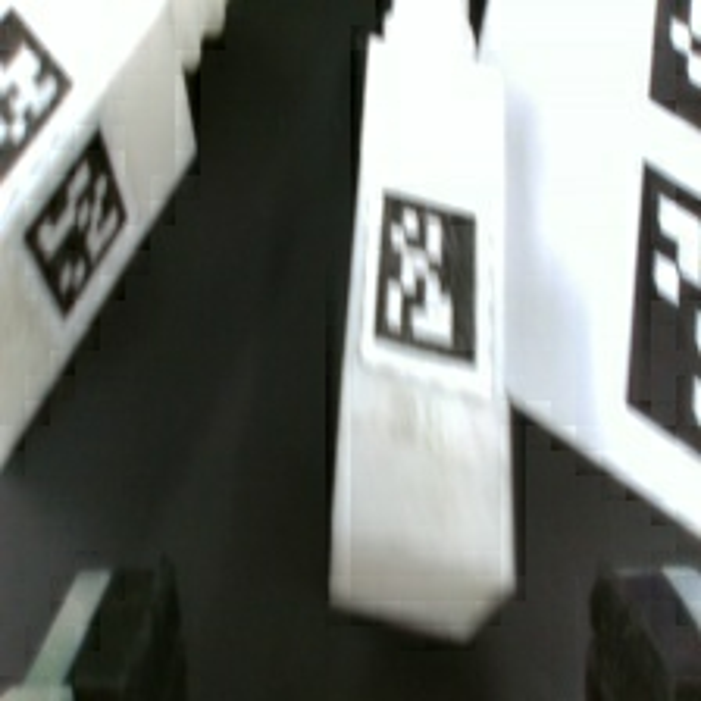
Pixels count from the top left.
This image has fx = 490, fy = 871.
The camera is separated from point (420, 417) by 88 mm.
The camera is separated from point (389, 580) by 92 mm.
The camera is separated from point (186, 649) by 105 mm.
